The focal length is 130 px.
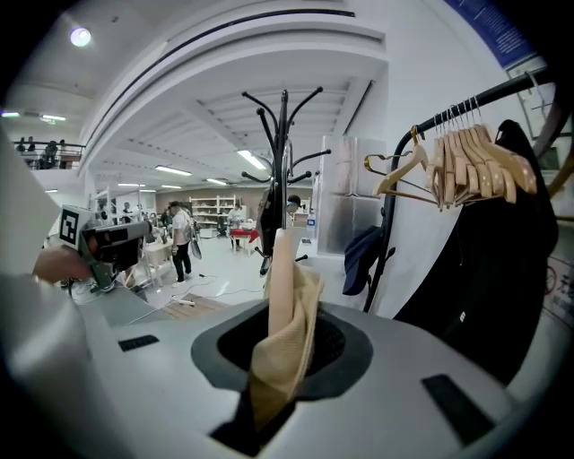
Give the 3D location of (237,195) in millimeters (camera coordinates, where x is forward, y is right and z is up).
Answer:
(4278, -1650, 1148)

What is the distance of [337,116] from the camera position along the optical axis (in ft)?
5.08

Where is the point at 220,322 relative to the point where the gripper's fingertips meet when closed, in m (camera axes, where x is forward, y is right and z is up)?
(-0.048, -0.027, 0.005)

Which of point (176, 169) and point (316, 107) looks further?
point (176, 169)

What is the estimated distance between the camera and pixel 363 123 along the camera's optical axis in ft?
3.43

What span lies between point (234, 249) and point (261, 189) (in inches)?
81.60

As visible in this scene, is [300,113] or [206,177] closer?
[300,113]

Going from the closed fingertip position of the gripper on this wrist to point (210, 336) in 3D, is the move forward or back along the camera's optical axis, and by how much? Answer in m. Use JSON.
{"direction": "back", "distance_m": 0.061}

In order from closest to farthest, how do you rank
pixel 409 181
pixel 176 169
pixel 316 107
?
pixel 409 181
pixel 316 107
pixel 176 169

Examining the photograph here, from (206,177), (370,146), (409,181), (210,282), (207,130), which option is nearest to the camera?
(409,181)

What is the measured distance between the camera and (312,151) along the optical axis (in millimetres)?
2919

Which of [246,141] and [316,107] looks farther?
[246,141]

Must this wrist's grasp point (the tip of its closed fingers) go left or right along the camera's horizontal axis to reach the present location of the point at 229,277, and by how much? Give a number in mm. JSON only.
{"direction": "left", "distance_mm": 1213}

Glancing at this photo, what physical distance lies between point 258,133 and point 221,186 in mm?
2735

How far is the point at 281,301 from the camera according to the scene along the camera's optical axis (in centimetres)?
7.3

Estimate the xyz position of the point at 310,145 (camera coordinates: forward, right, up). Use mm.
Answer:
(2658, 521, 1854)

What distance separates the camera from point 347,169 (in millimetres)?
650

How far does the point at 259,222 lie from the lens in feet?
1.70

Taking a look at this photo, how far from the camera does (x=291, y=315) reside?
7.0 cm

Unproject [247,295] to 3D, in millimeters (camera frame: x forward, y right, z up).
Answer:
(2165, -672, -1125)

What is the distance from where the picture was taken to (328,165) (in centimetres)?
66.6

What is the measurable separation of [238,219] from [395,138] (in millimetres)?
3998

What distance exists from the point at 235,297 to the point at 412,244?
7.911 feet

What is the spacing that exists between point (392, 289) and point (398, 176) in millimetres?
715

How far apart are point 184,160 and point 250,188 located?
2.17 m

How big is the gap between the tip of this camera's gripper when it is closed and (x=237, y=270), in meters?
3.21

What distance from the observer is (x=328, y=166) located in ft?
2.19
